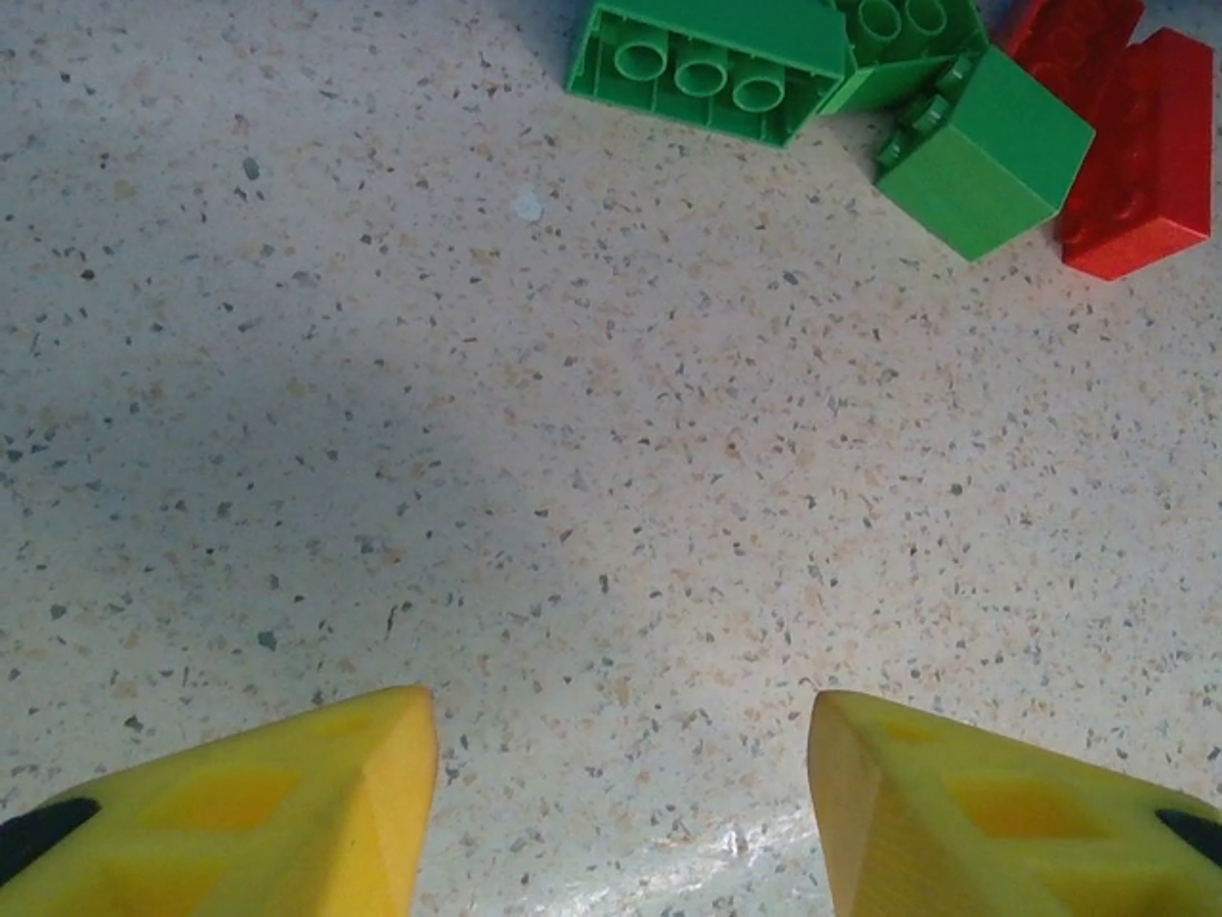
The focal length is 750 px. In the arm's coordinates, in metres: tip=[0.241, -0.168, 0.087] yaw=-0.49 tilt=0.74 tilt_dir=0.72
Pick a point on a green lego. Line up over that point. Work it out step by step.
Green lego: pixel (982, 161)
Going straight down, the gripper lands at: (518, 680)
Gap right in the picture ≈ 0.111 m
Gap up in the picture ≈ 0.128 m
Picture right, in the arm's axes = (cos(yaw), sin(yaw)) = (cos(-0.49), sin(-0.49)) = (0.882, -0.471)
Picture up, in the arm's axes = (-sin(yaw), cos(yaw)) = (0.471, 0.882)
Move = gap right * picture right + gap up * picture up = 0.111 * (0.882, -0.471) + 0.128 * (0.471, 0.882) = (0.158, 0.061) m
Goal = tip + move = (0.241, -0.168) + (0.158, 0.061) = (0.399, -0.107) m
Distance to move = sqrt(0.158^2 + 0.061^2) = 0.169 m
Already lined up (within 0.02 m)? 0.169 >= 0.02, so no
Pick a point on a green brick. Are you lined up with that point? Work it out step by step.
Green brick: pixel (902, 39)
Going straight down, the gripper lands at: (518, 680)
Gap right in the picture ≈ 0.096 m
Gap up in the picture ≈ 0.168 m
Picture right, in the arm's axes = (cos(yaw), sin(yaw)) = (cos(-0.49), sin(-0.49)) = (0.882, -0.471)
Picture up, in the arm's axes = (-sin(yaw), cos(yaw)) = (0.471, 0.882)
Move = gap right * picture right + gap up * picture up = 0.096 * (0.882, -0.471) + 0.168 * (0.471, 0.882) = (0.164, 0.103) m
Goal = tip + move = (0.241, -0.168) + (0.164, 0.103) = (0.405, -0.065) m
Distance to move = sqrt(0.164^2 + 0.103^2) = 0.194 m
Lined up (within 0.02 m)? 0.194 >= 0.02, so no
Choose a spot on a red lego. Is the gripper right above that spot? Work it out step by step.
Red lego: pixel (1066, 42)
Going straight down, the gripper lands at: (518, 680)
Gap right in the picture ≈ 0.152 m
Gap up in the picture ≈ 0.178 m
Picture right, in the arm's axes = (cos(yaw), sin(yaw)) = (cos(-0.49), sin(-0.49)) = (0.882, -0.471)
Picture up, in the arm's axes = (-sin(yaw), cos(yaw)) = (0.471, 0.882)
Move = gap right * picture right + gap up * picture up = 0.152 * (0.882, -0.471) + 0.178 * (0.471, 0.882) = (0.218, 0.085) m
Goal = tip + move = (0.241, -0.168) + (0.218, 0.085) = (0.459, -0.083) m
Distance to move = sqrt(0.218^2 + 0.085^2) = 0.234 m
Lined up (within 0.02 m)? 0.234 >= 0.02, so no
